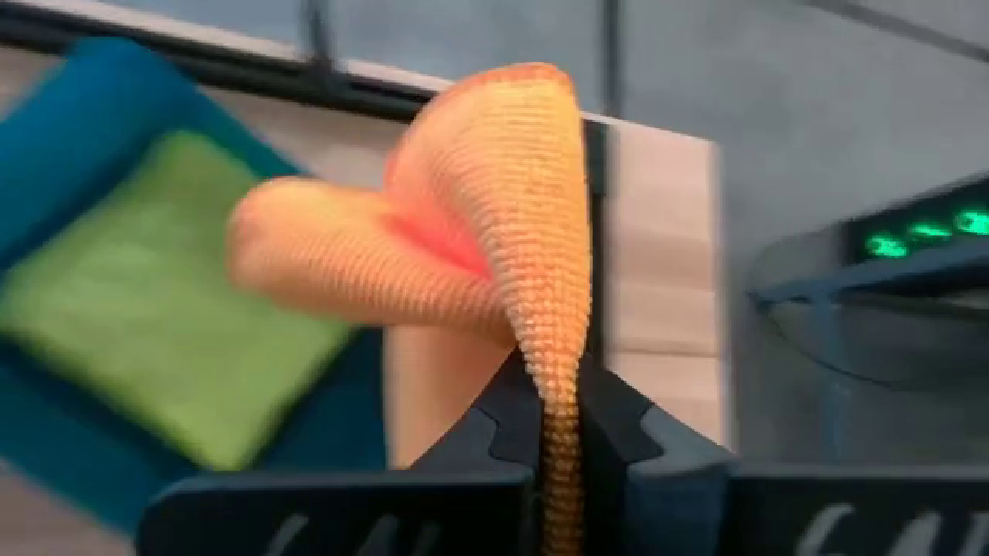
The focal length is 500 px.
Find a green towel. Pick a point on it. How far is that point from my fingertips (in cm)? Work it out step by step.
Where the fingertips would meet: at (548, 365), depth: about 10.9 cm
Green towel: at (125, 309), depth: about 28.1 cm
Ahead = object depth - fingertip depth = 28.1 - 10.9 = 17.2 cm
Right of the fingertips: about -22.3 cm
Down from the fingertips: about -0.2 cm
Total distance = sqrt(ahead^2 + right^2 + down^2) = sqrt(17.2^2 + (-22.3)^2 + (-0.2)^2) = 28.2 cm
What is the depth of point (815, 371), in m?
1.482
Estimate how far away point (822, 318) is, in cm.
137.3
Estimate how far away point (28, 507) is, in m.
0.261
